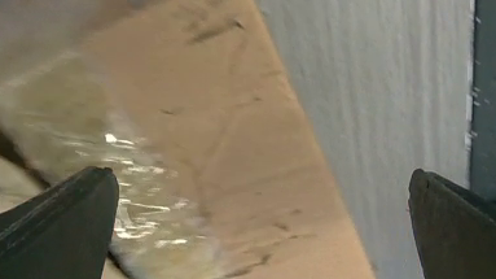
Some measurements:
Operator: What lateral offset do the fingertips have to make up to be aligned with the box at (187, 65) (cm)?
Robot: 2.2cm left
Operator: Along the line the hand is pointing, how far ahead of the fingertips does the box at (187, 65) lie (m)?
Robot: about 0.027m
